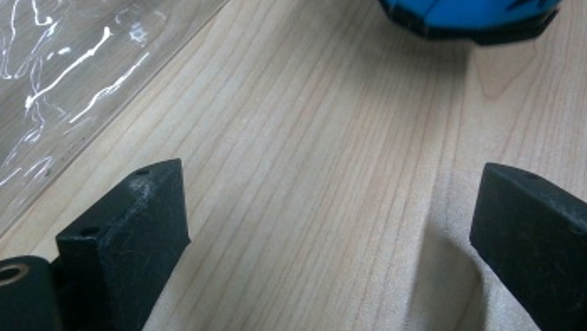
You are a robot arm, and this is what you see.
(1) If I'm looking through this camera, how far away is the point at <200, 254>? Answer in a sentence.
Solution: It's 0.103 metres away.
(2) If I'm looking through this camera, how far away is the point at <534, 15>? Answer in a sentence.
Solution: It's 0.098 metres away.
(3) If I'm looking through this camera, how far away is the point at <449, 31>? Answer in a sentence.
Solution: It's 0.107 metres away.
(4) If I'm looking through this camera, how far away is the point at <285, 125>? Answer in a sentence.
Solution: It's 0.125 metres away.
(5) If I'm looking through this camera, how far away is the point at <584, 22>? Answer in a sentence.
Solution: It's 0.148 metres away.
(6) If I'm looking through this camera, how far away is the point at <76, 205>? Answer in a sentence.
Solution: It's 0.111 metres away.
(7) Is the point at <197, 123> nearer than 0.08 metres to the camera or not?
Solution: no
